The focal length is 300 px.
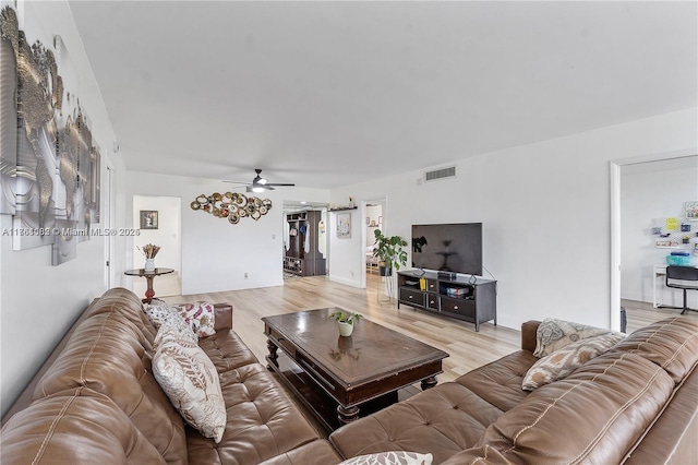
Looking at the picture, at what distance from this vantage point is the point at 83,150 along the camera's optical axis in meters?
1.75

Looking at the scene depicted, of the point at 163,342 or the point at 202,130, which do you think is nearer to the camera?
the point at 163,342

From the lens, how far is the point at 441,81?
2.28m

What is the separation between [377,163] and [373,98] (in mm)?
2354

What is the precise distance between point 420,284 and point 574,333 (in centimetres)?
297

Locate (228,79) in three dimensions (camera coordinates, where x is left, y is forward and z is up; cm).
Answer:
(89, 221, 113)

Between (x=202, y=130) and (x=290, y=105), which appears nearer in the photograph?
(x=290, y=105)

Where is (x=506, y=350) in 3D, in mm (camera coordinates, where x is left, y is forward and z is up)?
(-1715, 3275, -1287)

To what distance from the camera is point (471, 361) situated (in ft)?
9.75

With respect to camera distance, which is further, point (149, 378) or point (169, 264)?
point (169, 264)

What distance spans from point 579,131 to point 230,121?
12.5ft

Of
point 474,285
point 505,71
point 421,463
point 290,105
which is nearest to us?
point 421,463

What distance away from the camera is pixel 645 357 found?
3.22 ft

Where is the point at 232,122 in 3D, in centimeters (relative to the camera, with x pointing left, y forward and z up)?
(118, 307, 112)

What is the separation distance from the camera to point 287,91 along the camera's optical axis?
2.41 m

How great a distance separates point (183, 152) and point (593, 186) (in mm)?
5134

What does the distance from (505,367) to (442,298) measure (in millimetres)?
2531

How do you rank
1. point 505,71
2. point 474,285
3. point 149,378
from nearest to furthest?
point 149,378 → point 505,71 → point 474,285

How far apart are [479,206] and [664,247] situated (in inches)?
141

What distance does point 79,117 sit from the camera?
5.51 feet

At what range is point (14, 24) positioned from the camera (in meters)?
0.88

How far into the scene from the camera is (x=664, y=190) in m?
5.12

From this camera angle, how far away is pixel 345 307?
518 centimetres
